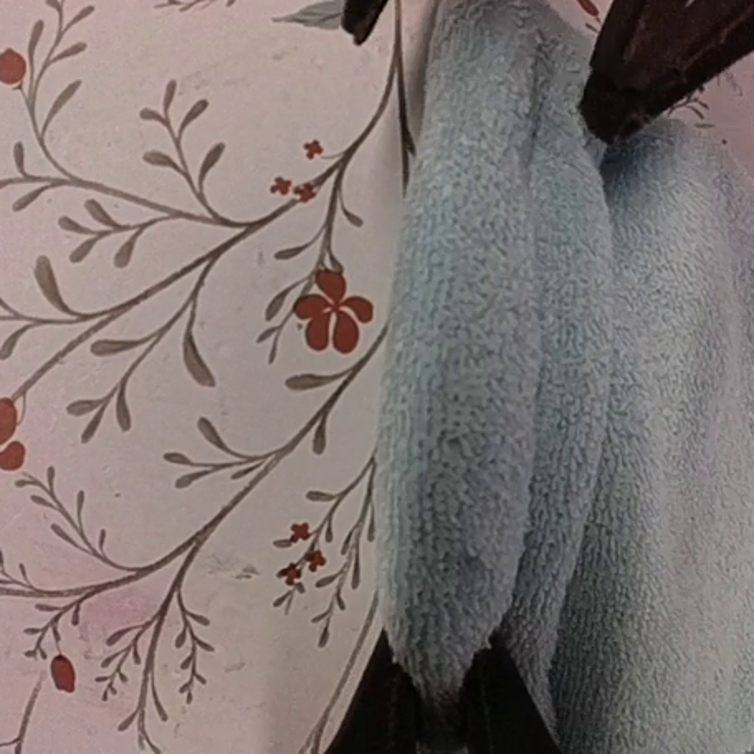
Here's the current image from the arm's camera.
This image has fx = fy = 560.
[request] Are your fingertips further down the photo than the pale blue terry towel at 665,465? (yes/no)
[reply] Yes.
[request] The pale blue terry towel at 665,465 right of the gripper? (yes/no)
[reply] Yes.
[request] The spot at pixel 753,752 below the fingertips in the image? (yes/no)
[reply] Yes.
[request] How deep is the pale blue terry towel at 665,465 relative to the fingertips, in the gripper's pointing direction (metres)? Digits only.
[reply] 0.028
